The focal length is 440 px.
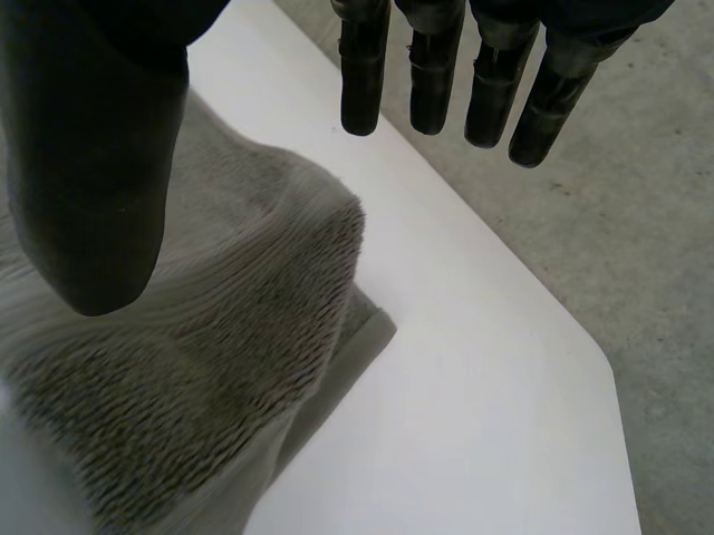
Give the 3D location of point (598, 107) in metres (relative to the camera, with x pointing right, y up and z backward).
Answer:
(0.315, 0.201, -0.559)

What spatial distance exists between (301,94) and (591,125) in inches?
14.77

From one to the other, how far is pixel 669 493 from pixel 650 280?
1.125ft

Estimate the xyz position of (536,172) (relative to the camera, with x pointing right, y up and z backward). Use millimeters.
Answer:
(255, 128, -612)

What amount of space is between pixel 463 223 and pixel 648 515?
1.851 ft

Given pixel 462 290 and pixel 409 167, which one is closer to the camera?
pixel 462 290

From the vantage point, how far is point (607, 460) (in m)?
0.406

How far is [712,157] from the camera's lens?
20.66 inches

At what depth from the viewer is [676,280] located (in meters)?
0.577

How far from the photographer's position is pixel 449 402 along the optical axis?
11.22 inches

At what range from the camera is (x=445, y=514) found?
0.222m

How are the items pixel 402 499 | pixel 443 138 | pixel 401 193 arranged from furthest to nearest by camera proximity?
pixel 443 138
pixel 401 193
pixel 402 499

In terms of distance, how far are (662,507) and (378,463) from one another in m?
0.710

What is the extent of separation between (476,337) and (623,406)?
43.4 centimetres

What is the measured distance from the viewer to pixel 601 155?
22.55 inches

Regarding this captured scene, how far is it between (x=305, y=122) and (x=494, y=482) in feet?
1.218

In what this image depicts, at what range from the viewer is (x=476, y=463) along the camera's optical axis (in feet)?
0.871

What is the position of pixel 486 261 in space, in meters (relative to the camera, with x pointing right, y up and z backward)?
(0.164, 0.003, -0.538)

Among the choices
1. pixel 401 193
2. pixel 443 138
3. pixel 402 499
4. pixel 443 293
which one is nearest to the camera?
pixel 402 499

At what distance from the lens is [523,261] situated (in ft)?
2.143

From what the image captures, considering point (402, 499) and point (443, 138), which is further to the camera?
point (443, 138)

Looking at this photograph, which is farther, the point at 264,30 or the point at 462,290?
the point at 264,30

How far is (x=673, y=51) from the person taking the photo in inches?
20.16
